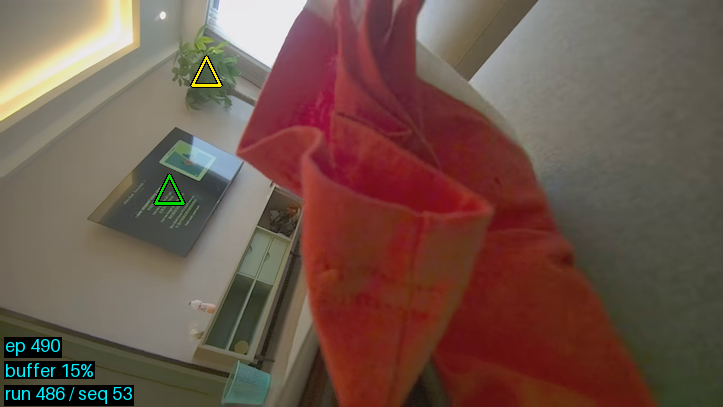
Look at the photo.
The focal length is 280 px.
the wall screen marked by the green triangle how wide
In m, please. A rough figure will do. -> around 0.8 m
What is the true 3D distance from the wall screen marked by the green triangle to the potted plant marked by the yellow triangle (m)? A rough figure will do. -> around 1.4 m
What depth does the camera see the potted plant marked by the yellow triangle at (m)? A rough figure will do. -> around 2.9 m
